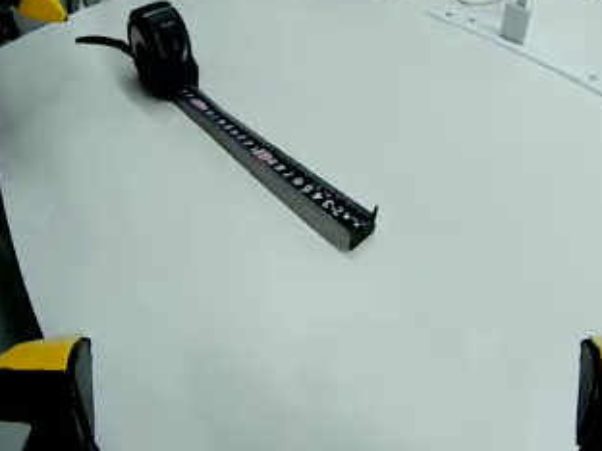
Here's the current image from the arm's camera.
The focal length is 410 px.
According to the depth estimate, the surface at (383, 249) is 26.1 cm from the camera.
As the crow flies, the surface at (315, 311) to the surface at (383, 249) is 6.2 cm.
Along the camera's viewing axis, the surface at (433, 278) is 24.5 cm out.
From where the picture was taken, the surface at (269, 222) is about 27.6 cm away.
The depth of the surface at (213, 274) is 25.0 cm.
